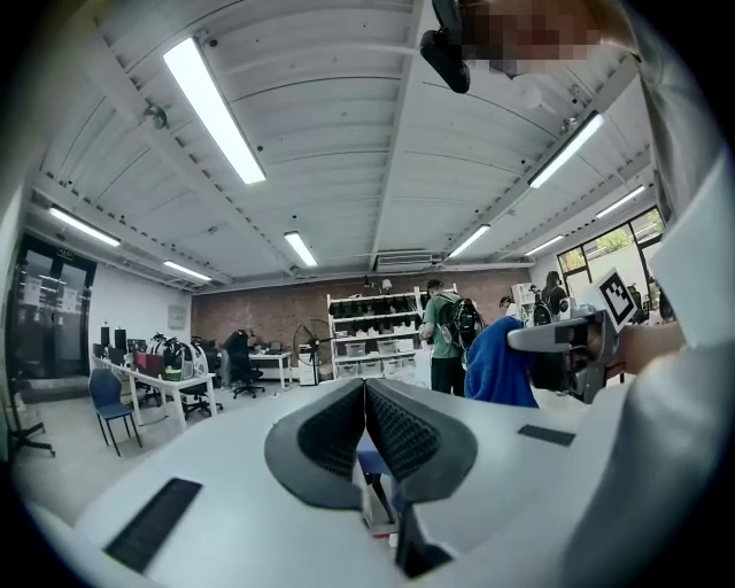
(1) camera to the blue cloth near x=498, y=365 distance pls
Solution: I'd say 0.157 meters.
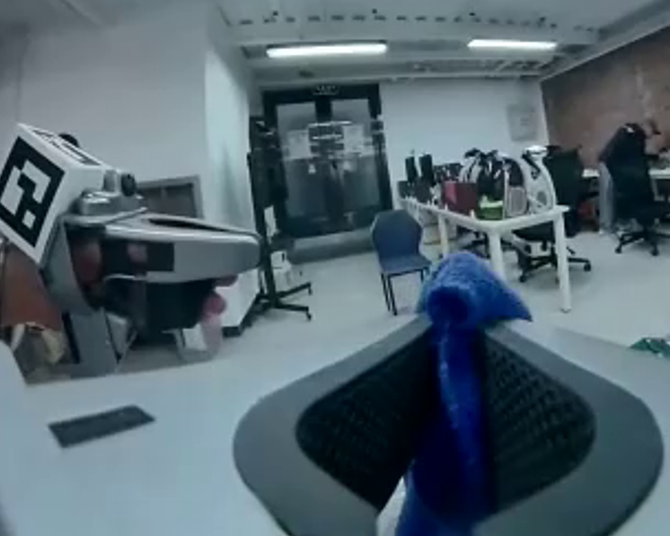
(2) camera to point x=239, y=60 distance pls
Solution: I'd say 3.588 meters.
